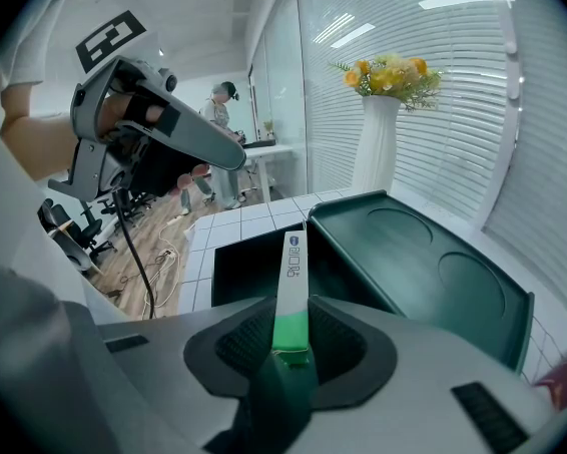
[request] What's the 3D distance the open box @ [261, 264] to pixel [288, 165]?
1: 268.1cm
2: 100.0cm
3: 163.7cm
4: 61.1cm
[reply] 3
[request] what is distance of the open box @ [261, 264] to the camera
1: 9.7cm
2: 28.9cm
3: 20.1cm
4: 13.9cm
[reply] 3
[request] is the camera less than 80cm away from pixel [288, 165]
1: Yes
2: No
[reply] 2
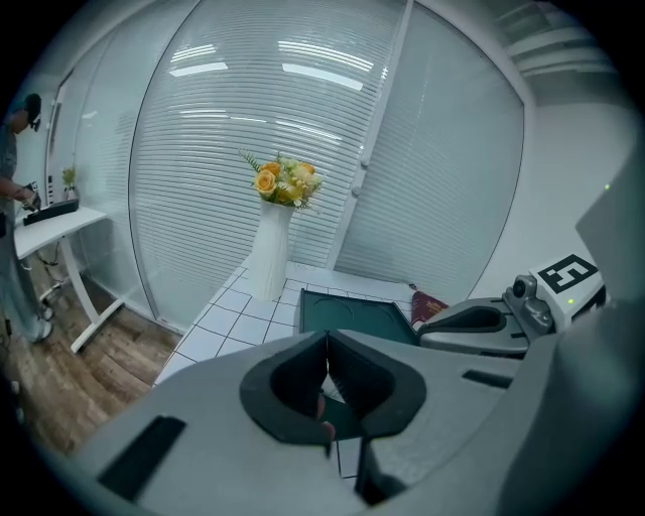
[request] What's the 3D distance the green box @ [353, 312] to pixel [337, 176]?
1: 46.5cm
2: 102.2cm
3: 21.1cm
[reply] 1
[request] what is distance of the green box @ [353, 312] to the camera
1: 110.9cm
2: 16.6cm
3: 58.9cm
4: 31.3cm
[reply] 4
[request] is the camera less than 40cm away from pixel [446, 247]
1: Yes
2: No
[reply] 2
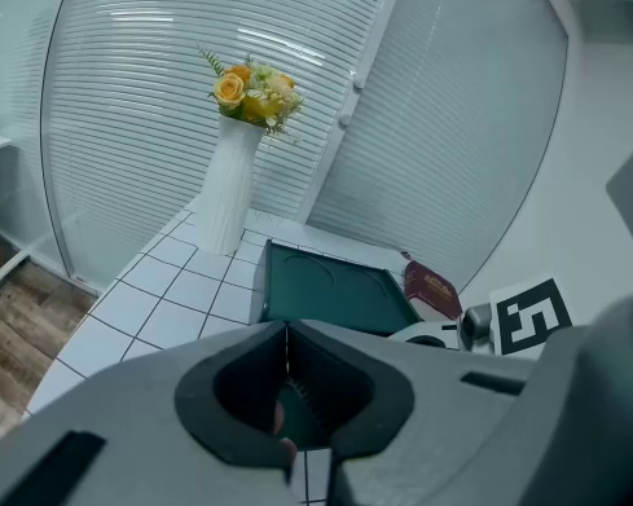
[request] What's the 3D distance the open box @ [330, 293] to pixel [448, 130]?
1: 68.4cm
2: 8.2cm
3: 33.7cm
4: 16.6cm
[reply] 1
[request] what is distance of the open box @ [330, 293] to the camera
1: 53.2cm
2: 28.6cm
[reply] 2
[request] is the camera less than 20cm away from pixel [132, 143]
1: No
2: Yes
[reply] 1
